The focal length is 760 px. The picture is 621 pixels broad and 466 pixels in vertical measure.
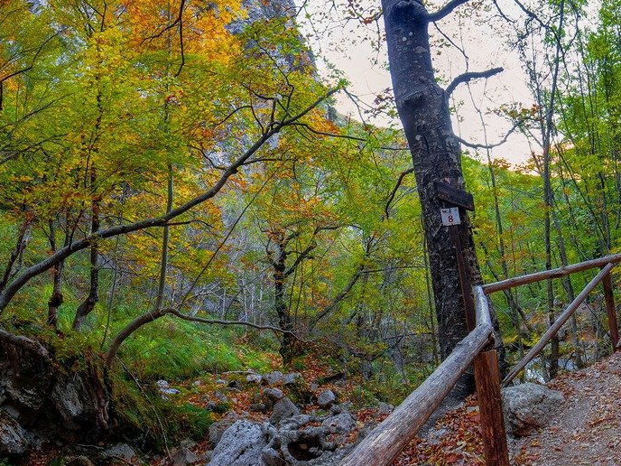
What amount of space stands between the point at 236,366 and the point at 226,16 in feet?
23.4

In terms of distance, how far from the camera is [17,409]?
958 cm

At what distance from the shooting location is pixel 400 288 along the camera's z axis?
69.1 ft

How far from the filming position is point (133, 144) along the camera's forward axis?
10012mm

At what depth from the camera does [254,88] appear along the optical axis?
9.82 metres

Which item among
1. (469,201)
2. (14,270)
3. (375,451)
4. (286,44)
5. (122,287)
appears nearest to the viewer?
(375,451)

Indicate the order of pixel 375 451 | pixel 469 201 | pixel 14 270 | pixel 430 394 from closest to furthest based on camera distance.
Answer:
1. pixel 375 451
2. pixel 430 394
3. pixel 469 201
4. pixel 14 270

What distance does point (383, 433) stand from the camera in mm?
2926

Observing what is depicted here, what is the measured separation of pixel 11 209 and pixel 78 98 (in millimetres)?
3426

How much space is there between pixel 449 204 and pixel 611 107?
38.9 feet

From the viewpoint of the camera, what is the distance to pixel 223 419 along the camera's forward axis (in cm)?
1164

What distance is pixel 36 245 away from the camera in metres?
17.4

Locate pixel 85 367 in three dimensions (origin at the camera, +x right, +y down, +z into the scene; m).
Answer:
(-3.21, 1.90, 10.25)

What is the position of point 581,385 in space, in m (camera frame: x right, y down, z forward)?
(2.26, 1.34, 6.94)

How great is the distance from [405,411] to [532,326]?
15.5 metres

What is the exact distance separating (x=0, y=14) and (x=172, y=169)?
3.40 m

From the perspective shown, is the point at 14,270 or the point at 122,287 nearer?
the point at 14,270

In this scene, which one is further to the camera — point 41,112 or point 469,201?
point 41,112

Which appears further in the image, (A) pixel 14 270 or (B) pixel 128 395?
(A) pixel 14 270

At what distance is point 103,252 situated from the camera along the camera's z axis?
1441 centimetres

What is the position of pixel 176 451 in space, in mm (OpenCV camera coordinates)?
(-1920, 3089, 10342)

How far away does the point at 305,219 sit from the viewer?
52.6 feet

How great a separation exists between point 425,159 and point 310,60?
12.8ft
